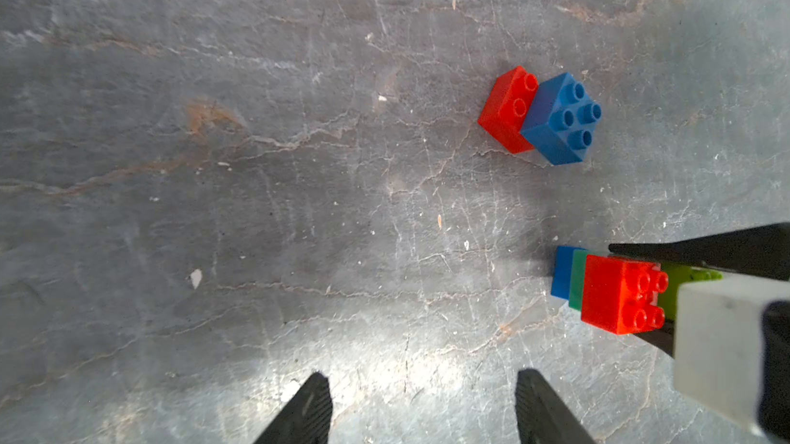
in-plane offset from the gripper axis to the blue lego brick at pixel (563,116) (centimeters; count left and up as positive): -7, 6
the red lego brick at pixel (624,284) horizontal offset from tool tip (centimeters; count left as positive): -9
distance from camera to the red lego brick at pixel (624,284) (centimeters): 15
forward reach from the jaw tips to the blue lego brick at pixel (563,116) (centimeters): 10
